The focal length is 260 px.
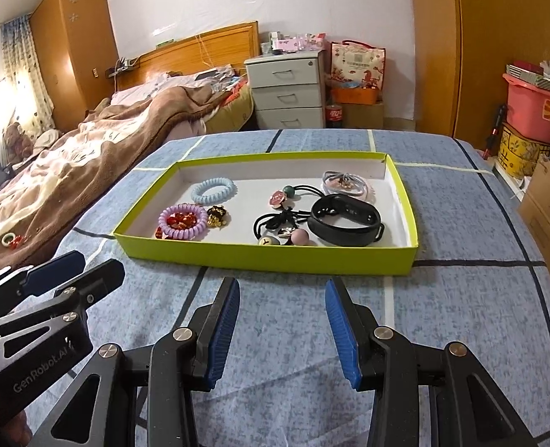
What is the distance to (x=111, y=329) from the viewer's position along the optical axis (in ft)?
0.582

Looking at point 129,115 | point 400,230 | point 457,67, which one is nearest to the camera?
point 400,230

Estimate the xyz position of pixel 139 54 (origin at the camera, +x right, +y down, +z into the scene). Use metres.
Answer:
(-1.232, -1.514, 1.702)

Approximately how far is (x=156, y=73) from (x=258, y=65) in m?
1.119

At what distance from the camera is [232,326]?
0.328ft

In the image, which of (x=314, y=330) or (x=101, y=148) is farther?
(x=101, y=148)

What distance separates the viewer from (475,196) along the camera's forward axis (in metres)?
0.233

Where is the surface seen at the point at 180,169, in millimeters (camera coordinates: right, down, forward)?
(-132, -75, 335)

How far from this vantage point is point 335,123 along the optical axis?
4.759 ft

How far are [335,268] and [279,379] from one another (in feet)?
0.298

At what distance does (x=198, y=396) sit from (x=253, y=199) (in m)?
0.207

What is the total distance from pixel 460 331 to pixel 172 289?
9.08 inches

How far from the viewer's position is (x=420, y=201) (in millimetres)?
245

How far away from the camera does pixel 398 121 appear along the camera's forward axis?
1.570 m

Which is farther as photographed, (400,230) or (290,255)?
(400,230)

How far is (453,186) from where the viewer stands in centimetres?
25.3

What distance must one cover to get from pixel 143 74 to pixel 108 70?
0.410 metres

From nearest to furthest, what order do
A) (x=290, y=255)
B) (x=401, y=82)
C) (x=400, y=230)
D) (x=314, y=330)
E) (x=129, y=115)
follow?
1. (x=314, y=330)
2. (x=290, y=255)
3. (x=400, y=230)
4. (x=129, y=115)
5. (x=401, y=82)

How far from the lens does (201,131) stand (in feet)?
3.133

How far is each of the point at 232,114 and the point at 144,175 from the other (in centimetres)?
91.4

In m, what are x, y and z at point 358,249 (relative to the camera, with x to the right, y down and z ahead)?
(0.057, 0.018, 0.170)

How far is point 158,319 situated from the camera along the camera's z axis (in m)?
0.183

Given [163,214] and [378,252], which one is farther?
[163,214]
